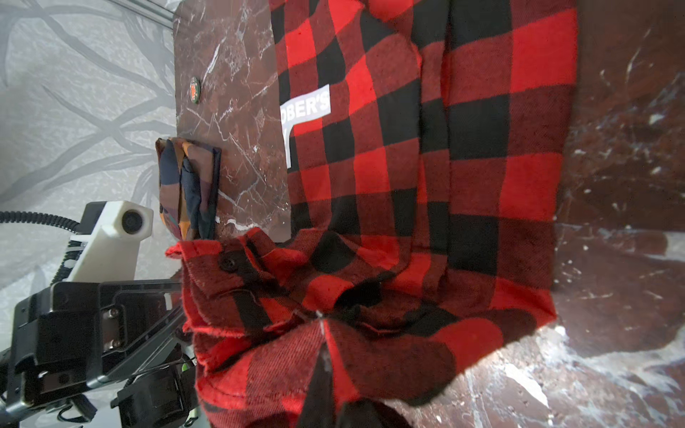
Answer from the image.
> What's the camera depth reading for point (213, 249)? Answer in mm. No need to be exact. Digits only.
153
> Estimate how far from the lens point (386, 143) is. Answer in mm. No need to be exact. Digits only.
204
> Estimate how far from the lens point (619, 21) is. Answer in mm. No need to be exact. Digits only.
130
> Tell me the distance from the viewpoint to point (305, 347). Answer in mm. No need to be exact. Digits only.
94
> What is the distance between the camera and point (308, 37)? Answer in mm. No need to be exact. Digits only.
258
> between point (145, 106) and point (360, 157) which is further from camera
point (145, 106)
